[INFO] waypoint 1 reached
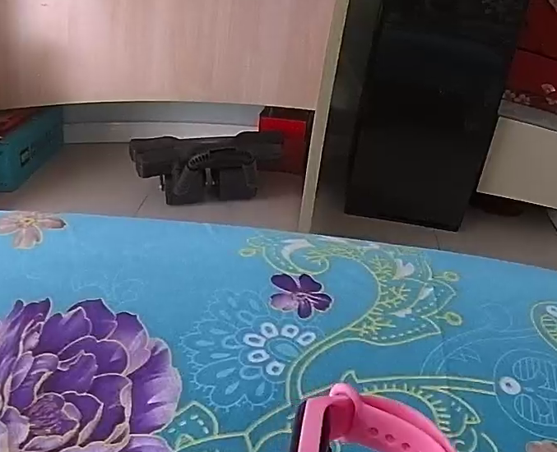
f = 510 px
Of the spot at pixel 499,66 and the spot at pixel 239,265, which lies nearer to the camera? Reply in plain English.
Of the spot at pixel 239,265 and the spot at pixel 499,66, the one nearer the lens is the spot at pixel 239,265.
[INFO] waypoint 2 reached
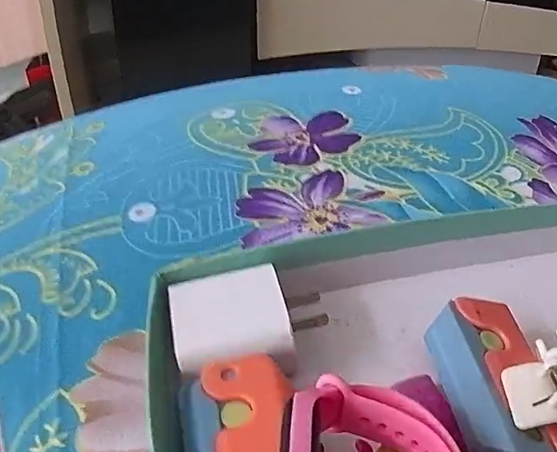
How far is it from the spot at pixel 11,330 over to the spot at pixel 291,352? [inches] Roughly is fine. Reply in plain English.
Measured point to point, the spot at pixel 11,330 and the spot at pixel 291,352 are 5 inches apart.
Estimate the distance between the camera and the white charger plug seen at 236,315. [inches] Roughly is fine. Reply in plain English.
The white charger plug seen at 236,315 sits 7 inches from the camera.
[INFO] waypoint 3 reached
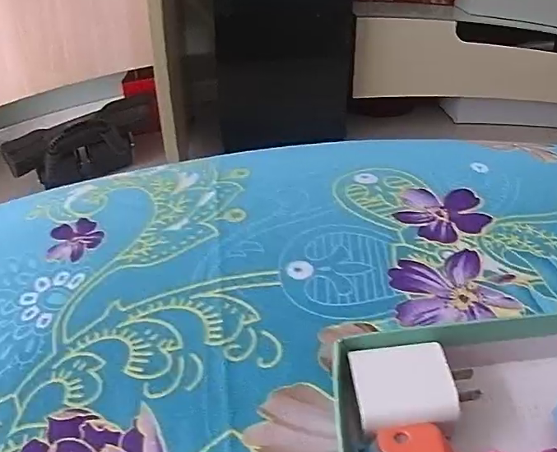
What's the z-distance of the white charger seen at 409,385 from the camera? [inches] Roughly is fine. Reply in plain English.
The white charger seen at 409,385 sits 8 inches from the camera.
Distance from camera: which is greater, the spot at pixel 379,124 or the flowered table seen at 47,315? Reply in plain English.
Between the flowered table seen at 47,315 and the spot at pixel 379,124, the one that lies farther from the camera is the spot at pixel 379,124.
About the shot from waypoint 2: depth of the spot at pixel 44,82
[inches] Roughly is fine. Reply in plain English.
The camera's distance to the spot at pixel 44,82 comes out to 48 inches.
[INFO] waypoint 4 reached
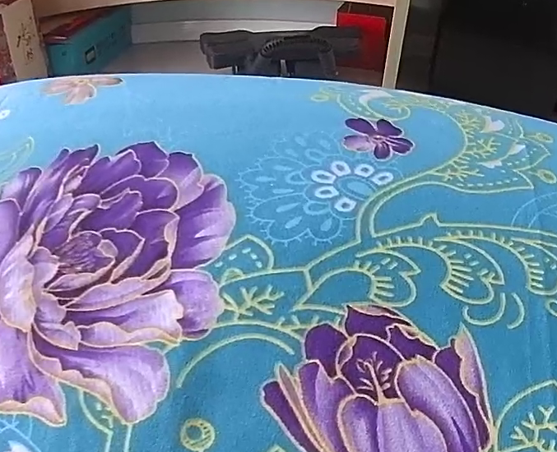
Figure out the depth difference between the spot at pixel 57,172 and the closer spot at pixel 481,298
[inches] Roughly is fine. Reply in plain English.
From the camera, the spot at pixel 57,172 is more distant than the spot at pixel 481,298 by 4 inches.
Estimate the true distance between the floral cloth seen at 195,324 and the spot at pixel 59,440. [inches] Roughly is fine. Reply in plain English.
Between the floral cloth seen at 195,324 and the spot at pixel 59,440, the distance is 3 inches.
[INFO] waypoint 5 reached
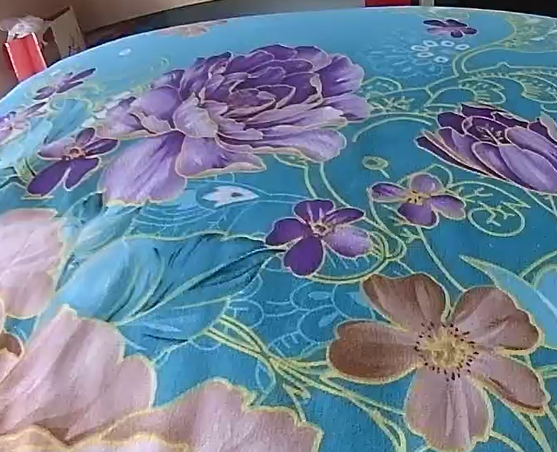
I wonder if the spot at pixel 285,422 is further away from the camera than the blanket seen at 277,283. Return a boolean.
False
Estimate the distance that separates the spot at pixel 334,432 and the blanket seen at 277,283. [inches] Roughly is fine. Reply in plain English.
Straight-line distance, the spot at pixel 334,432 to the blanket seen at 277,283: 3 inches.
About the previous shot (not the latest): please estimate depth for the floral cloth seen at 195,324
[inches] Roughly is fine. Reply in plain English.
The camera depth at the floral cloth seen at 195,324 is 9 inches.
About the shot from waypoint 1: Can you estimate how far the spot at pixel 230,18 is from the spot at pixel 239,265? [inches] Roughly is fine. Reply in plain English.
A string stretched from the spot at pixel 239,265 to the spot at pixel 230,18 would measure 43 inches.
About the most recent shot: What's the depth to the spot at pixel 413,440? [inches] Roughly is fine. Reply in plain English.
From the lens, the spot at pixel 413,440 is about 6 inches away.
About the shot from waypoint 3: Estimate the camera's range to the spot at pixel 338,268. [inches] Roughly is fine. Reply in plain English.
The spot at pixel 338,268 appears at a camera distance of 11 inches.
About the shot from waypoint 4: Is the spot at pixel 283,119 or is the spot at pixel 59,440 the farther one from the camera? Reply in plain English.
Between the spot at pixel 283,119 and the spot at pixel 59,440, the one lying at greater depth is the spot at pixel 283,119.
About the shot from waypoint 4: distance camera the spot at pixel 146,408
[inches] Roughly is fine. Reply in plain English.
The distance from the camera to the spot at pixel 146,408 is 7 inches.
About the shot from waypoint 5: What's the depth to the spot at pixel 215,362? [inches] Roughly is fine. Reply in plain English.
The range from the camera to the spot at pixel 215,362 is 7 inches.
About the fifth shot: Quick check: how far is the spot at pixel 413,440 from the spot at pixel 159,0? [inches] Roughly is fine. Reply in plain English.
The real-world distance between the spot at pixel 413,440 and the spot at pixel 159,0 is approximately 65 inches.
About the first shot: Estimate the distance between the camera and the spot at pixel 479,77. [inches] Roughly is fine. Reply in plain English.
The spot at pixel 479,77 is at a depth of 44 inches.
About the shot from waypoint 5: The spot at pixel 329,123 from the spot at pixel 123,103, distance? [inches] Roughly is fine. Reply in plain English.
The distance separating the spot at pixel 329,123 and the spot at pixel 123,103 is roughly 7 inches.
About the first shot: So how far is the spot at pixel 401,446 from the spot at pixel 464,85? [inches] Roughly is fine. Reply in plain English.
The straight-line distance between the spot at pixel 401,446 and the spot at pixel 464,85 is 46 inches.
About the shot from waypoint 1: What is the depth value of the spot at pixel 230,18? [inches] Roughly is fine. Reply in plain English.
The range from the camera to the spot at pixel 230,18 is 50 inches.
